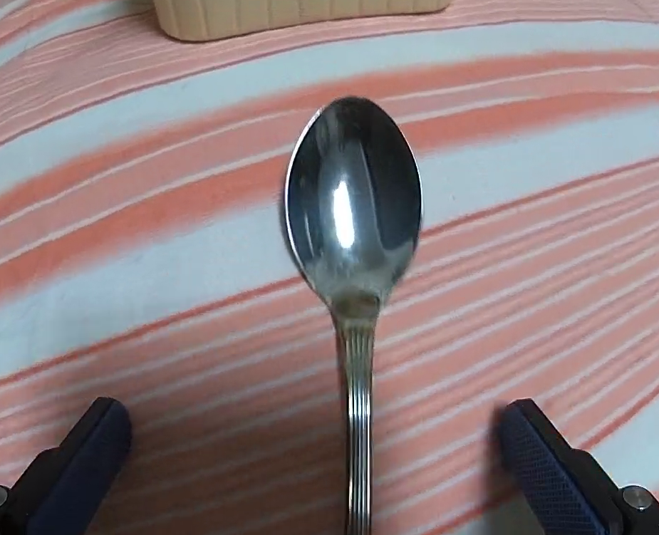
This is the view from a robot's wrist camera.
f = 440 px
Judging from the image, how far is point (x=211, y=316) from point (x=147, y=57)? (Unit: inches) The distance separating point (x=211, y=316) and point (x=147, y=57) is roughly 5.3 in.
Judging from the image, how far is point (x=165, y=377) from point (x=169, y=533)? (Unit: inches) The distance separating point (x=165, y=377) and point (x=169, y=533) is roughly 1.7 in.
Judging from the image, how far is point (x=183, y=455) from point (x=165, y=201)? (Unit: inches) The distance separating point (x=183, y=455) and point (x=165, y=201) is roughly 3.2 in.
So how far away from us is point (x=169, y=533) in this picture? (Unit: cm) In this image, the depth of point (x=169, y=533) is roughly 9.2 cm.
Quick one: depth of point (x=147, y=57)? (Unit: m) The depth of point (x=147, y=57) is 0.175 m.
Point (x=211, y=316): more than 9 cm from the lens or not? Yes
